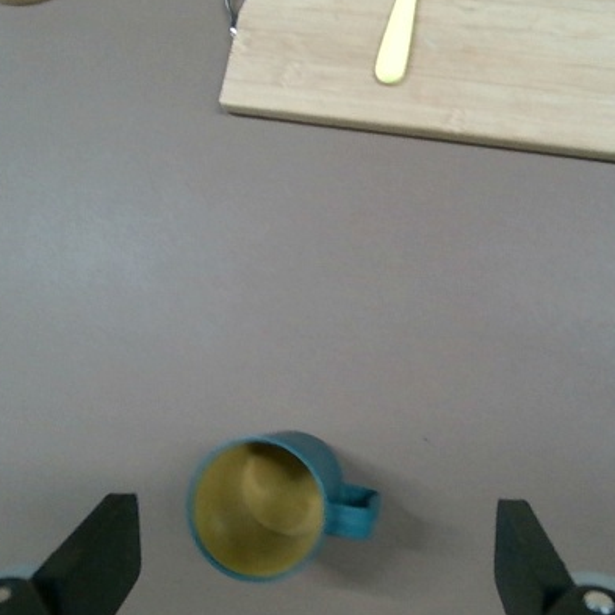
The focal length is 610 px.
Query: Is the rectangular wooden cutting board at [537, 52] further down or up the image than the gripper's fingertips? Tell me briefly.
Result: The rectangular wooden cutting board at [537, 52] is further up in the image.
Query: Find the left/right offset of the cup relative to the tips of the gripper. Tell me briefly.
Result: For the cup: 5.1 cm to the left.
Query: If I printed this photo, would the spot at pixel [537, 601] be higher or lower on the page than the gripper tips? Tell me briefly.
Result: In the photo, the spot at pixel [537, 601] appears lower than the gripper tips.
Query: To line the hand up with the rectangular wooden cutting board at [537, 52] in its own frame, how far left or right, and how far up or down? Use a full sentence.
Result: It's 14.6 cm to the right and 22.4 cm up in the gripper's frame.
